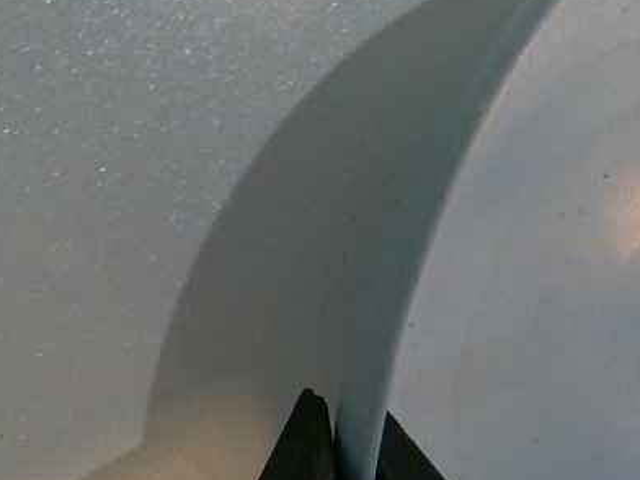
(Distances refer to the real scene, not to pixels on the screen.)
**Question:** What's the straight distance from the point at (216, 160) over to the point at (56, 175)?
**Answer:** 2.4 cm or so.

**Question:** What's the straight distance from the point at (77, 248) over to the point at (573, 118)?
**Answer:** 9.2 cm or so.

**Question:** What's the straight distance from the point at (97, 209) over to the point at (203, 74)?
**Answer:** 2.6 cm or so.

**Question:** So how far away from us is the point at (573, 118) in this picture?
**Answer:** It's roughly 12.5 cm from the lens.

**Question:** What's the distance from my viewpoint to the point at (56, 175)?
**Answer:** Around 9.1 cm.

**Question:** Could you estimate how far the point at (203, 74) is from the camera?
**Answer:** It's 10.0 cm away.

